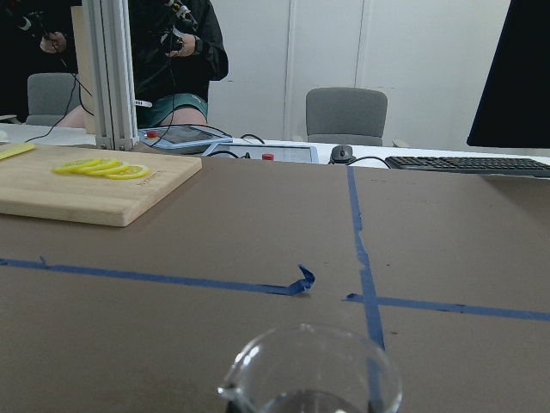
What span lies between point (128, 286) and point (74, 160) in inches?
13.57

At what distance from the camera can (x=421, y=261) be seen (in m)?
0.36

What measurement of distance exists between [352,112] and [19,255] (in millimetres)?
1996

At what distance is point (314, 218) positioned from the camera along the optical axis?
44.8 centimetres

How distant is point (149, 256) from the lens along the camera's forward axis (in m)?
0.35

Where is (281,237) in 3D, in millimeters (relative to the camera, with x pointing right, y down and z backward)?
(5, 33, -399)

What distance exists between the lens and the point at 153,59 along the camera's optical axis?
5.274 feet

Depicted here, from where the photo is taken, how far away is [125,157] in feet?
1.95

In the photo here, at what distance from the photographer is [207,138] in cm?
119.3

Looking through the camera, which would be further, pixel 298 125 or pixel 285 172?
pixel 298 125

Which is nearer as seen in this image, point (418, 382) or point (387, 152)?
point (418, 382)

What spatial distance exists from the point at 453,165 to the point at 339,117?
3.889 feet

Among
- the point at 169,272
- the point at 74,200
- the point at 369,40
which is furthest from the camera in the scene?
the point at 369,40

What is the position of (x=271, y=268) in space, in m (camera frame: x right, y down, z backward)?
(-0.004, 0.054, -0.343)

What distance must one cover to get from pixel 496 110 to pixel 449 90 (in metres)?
1.96

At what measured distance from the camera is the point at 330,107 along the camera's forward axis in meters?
2.14

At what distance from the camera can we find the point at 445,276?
34.1cm

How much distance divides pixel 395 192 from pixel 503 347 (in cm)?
31.3

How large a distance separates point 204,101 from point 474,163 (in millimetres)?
1111

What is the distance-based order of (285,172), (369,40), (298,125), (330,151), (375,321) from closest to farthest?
1. (375,321)
2. (285,172)
3. (330,151)
4. (369,40)
5. (298,125)

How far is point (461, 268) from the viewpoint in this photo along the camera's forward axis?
13.97 inches

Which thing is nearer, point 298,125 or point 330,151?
point 330,151

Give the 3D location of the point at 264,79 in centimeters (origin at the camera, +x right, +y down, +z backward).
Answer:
(-7.4, -79.2, -250.8)
